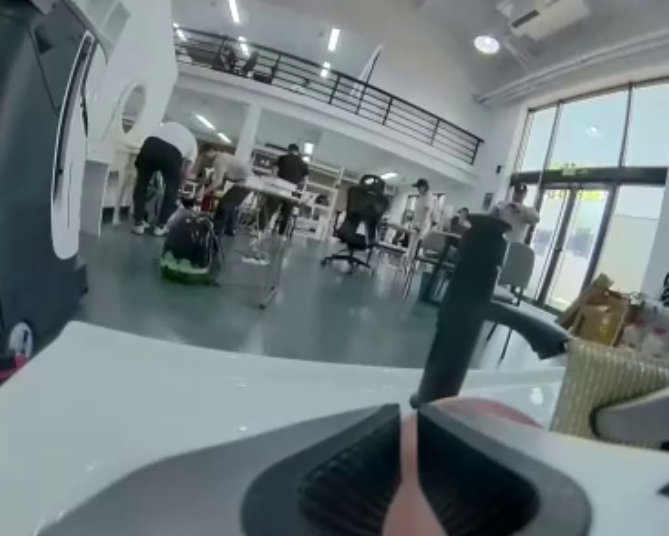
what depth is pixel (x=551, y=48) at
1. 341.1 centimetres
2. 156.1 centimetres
1. 341.1 centimetres
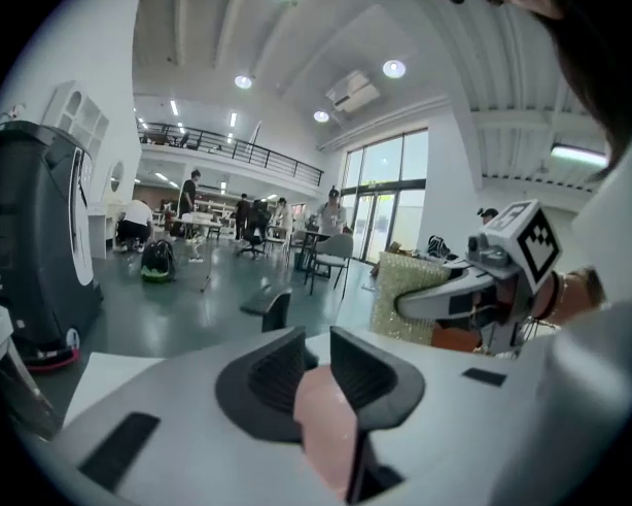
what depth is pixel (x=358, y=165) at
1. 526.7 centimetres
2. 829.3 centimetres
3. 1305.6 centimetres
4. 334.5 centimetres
1. 526.7 centimetres
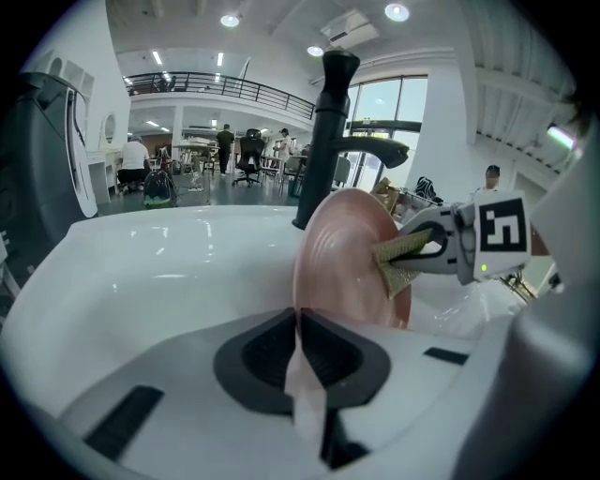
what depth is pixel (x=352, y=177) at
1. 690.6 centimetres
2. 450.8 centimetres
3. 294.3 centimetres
2. 450.8 centimetres
